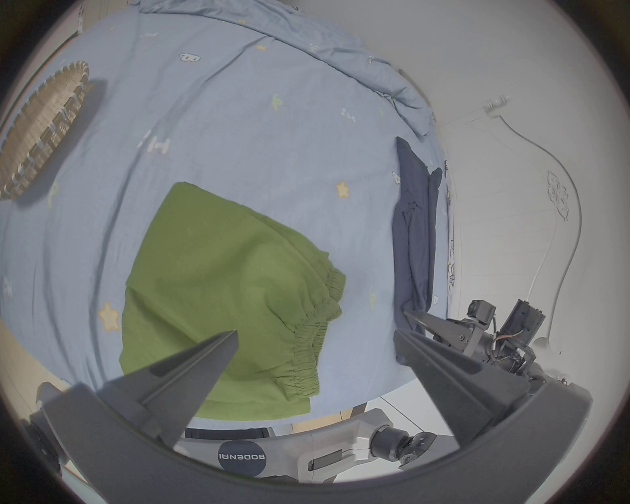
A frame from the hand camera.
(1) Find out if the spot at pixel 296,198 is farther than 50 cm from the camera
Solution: no
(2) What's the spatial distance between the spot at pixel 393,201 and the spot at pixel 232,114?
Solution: 42.2 cm
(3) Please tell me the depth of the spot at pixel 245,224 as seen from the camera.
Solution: 21.0 cm
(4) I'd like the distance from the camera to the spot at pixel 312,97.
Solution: 31.4 cm
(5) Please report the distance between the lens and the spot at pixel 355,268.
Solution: 32.8 cm
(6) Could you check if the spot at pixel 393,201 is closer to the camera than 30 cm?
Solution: no
